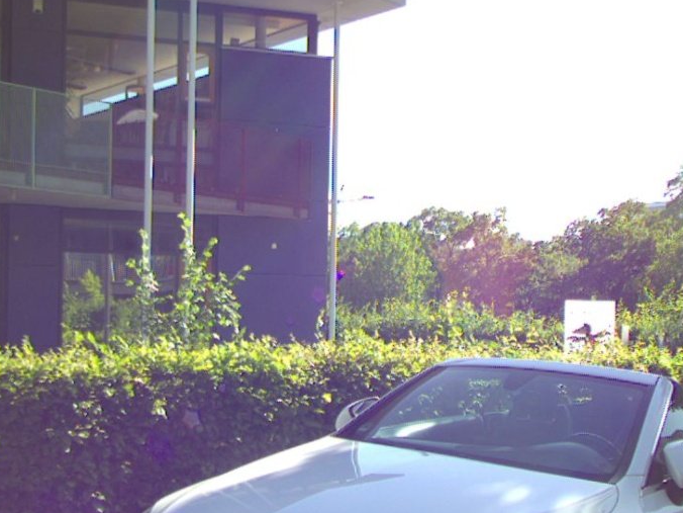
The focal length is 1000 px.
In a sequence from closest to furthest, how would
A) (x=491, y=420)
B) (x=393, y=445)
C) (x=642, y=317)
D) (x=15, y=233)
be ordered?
1. (x=393, y=445)
2. (x=491, y=420)
3. (x=15, y=233)
4. (x=642, y=317)

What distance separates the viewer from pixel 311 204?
17.6m

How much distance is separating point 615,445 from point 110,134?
38.9ft

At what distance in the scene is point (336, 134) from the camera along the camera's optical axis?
17300 millimetres

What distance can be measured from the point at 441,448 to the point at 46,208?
514 inches

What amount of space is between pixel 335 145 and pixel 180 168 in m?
2.96

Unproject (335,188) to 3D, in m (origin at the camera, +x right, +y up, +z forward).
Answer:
(-0.13, 1.09, 17.23)

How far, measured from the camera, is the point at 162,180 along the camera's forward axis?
15487mm

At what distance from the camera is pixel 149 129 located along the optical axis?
14.6 meters

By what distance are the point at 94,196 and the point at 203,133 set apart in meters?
1.99

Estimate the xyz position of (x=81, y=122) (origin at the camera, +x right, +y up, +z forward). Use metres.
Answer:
(-3.79, 1.85, 14.42)

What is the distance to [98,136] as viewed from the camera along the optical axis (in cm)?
1462

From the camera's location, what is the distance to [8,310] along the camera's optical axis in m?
15.8

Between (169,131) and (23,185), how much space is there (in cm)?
247

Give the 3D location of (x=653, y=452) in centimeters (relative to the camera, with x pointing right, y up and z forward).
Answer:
(120, -74, 398)

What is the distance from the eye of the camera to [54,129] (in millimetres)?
16292

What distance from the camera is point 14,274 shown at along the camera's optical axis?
15.9 m

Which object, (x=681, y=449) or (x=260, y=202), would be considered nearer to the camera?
(x=681, y=449)

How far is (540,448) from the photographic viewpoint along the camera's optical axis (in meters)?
5.40

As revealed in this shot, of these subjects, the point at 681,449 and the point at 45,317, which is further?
the point at 45,317

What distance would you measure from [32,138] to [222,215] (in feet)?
13.5

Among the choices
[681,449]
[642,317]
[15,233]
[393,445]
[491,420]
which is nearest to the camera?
[681,449]
